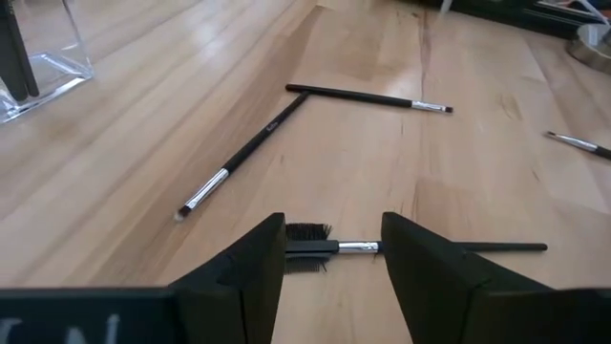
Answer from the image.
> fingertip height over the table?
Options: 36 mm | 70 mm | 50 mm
50 mm
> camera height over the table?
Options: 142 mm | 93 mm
142 mm
